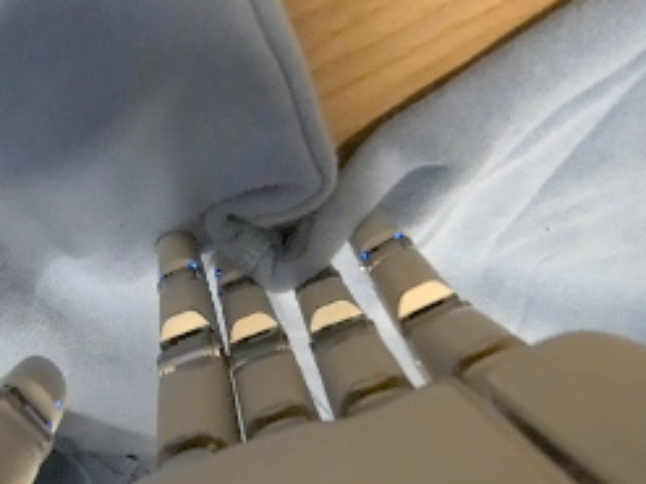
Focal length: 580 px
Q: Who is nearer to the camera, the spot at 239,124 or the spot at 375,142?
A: spot at 239,124
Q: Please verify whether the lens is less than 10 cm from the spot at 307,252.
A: nope
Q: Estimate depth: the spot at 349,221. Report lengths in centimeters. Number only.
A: 16.1
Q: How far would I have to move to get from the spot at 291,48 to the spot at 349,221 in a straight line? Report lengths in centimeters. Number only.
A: 4.8
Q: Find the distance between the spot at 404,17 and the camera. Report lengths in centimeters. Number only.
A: 13.8
